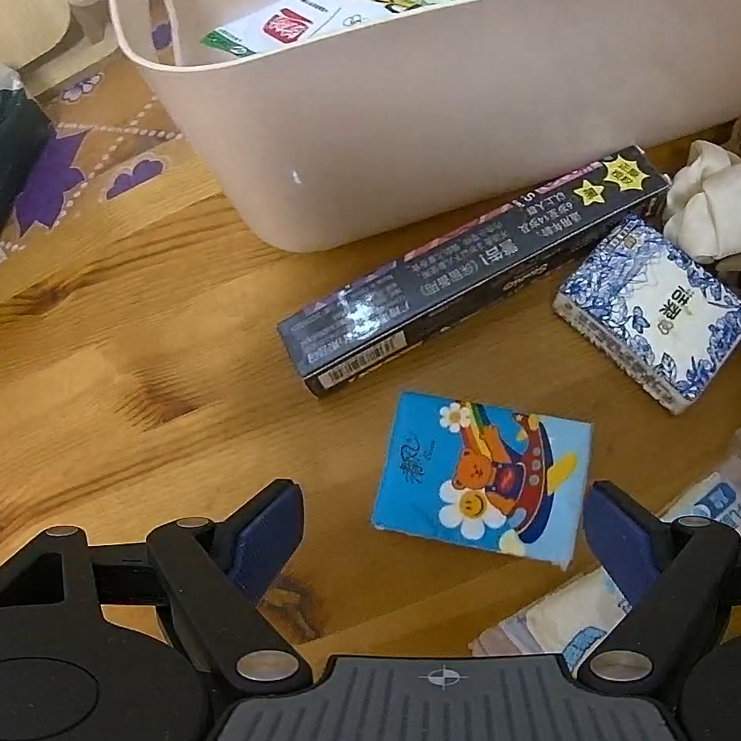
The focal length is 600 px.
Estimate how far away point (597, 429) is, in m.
0.217
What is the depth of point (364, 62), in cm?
14.2
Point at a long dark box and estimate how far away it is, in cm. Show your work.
Pixel: (467, 270)
Endpoints: (457, 228), (496, 299)
Size in pixels = sqrt((496 - 457)^2 + (299 - 228)^2) = 81 px
Real size ≈ 3.0 cm
Distance = focal length * real size / size in pixels = 600 * 3.0 / 81 = 22.2 cm
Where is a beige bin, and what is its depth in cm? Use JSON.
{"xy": [360, 132], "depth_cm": 17.0}
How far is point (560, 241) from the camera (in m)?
0.219
